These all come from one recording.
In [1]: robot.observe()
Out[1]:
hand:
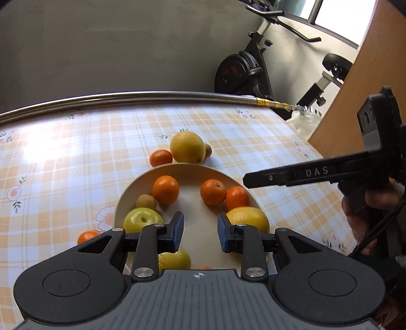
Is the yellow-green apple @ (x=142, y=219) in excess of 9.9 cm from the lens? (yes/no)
yes
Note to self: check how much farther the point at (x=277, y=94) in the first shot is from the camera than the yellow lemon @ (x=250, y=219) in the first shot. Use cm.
104.2 cm
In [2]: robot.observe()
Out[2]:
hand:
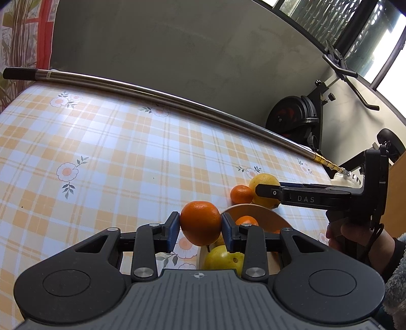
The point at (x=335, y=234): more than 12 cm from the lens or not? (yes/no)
yes
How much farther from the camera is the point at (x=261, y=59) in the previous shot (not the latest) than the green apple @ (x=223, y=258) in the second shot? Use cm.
83.1 cm
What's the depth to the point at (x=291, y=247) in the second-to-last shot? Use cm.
7.3 cm
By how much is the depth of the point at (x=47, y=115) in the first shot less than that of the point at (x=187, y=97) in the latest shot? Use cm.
108.9 cm
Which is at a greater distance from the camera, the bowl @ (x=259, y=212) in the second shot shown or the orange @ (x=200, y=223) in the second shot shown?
the bowl
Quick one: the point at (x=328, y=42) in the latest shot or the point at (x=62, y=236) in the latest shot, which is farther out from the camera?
the point at (x=328, y=42) in the latest shot
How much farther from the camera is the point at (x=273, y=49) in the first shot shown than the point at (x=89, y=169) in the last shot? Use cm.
94.1 cm
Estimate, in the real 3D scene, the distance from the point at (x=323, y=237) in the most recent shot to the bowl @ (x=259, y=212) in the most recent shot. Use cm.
20.6 cm
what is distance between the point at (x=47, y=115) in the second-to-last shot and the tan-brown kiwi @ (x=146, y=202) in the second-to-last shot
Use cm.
34.4 cm
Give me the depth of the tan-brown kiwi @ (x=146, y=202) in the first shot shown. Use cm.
22.0 cm
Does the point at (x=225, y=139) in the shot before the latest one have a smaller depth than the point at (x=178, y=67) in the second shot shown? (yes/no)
yes
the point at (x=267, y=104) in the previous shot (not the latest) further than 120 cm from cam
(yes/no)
no
